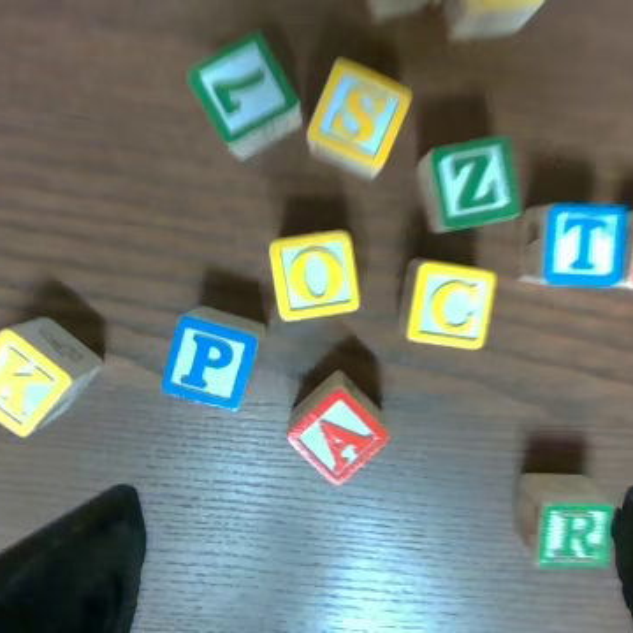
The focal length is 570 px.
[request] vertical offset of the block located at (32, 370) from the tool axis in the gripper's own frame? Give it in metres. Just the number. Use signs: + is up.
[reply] -0.036
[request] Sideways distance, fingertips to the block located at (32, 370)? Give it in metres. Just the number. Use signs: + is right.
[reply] -0.124
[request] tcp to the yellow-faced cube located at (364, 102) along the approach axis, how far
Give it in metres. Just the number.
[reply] 0.146
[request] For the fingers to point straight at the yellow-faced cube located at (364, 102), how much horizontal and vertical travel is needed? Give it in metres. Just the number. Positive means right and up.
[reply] [-0.003, 0.051]
